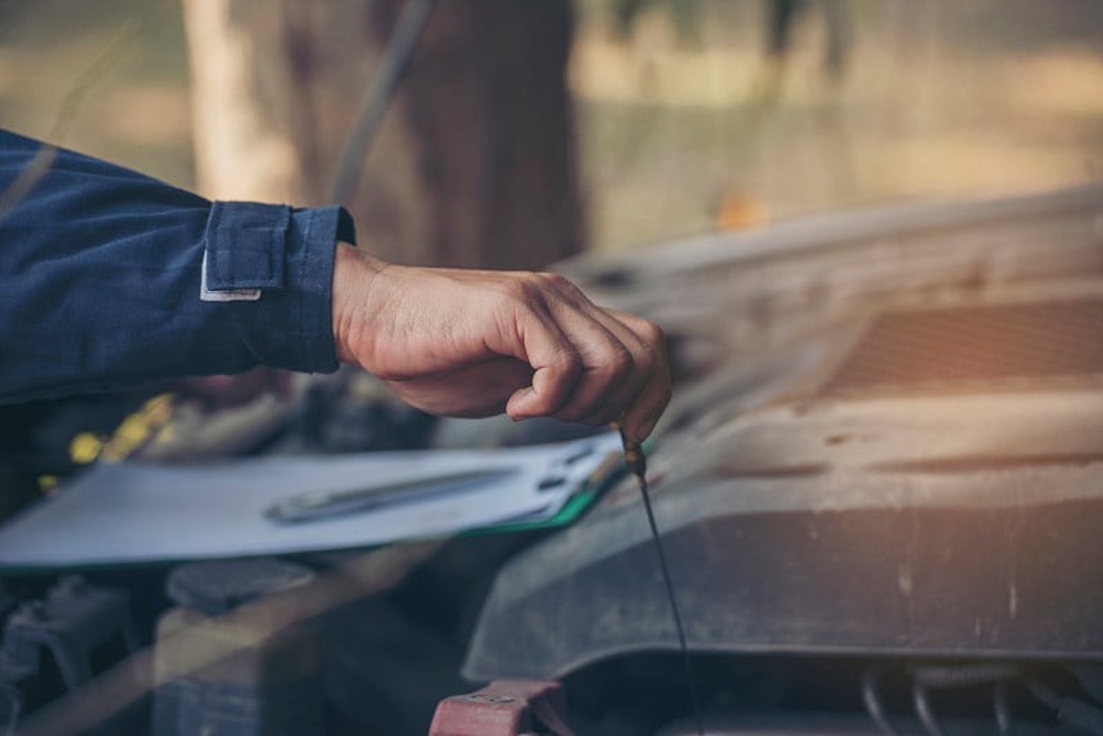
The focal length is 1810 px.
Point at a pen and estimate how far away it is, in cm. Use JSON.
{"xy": [378, 496], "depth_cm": 97.5}
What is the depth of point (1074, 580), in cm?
78.3
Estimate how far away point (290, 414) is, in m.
1.174
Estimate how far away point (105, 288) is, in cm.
79.7
